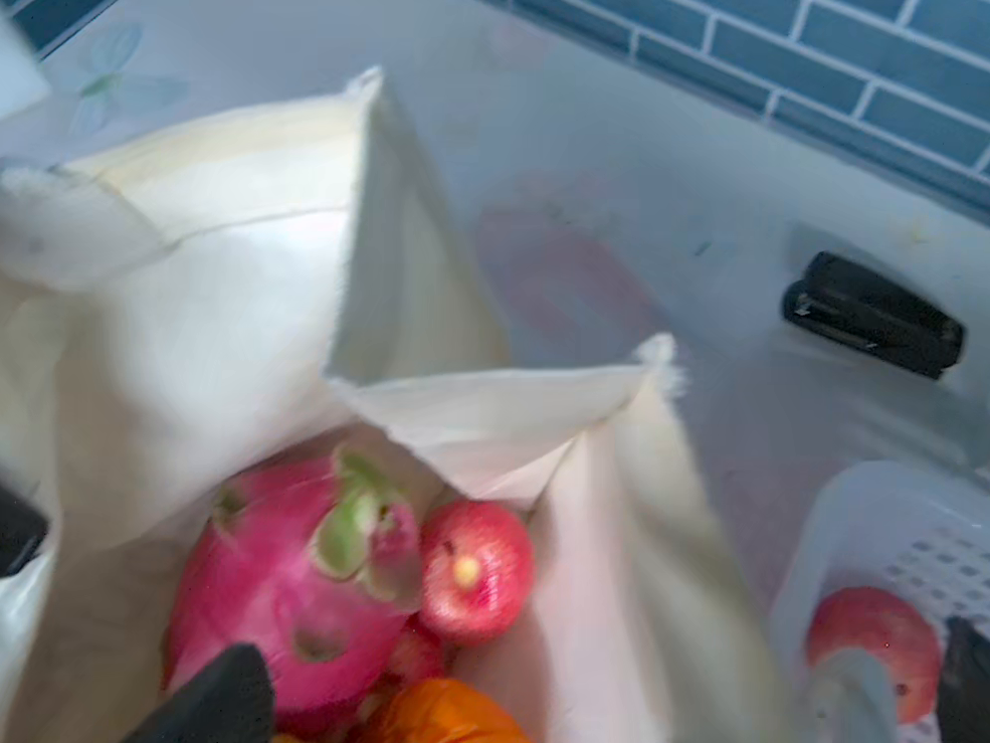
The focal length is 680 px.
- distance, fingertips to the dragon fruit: 16.9 cm
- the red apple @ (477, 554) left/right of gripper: Left
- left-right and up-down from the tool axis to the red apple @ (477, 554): Left: 4.5 cm, down: 13.7 cm
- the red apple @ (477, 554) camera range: 28.6 cm
